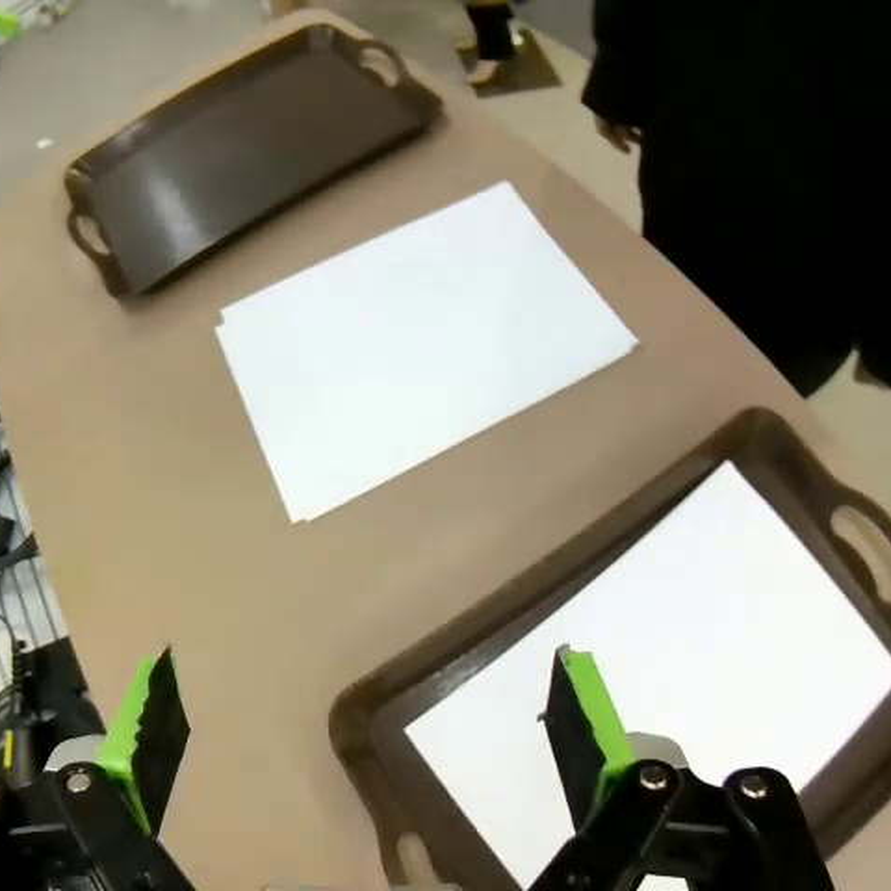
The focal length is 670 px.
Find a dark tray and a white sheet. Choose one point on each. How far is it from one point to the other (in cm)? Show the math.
Dark tray: at (318, 103), depth ~ 69.1 cm
White sheet: at (405, 344), depth ~ 54.3 cm
Difference in the image plane ~ 32.7 cm
Depth difference = 69.1 - 54.3 = 14.8 cm
Distance = sqrt(difference in the image plane**2 + depth difference**2) = sqrt(32.7**2 + 14.8**2) = 35.9 cm
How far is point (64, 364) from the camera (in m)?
0.626
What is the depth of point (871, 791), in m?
0.319
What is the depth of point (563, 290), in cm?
53.0
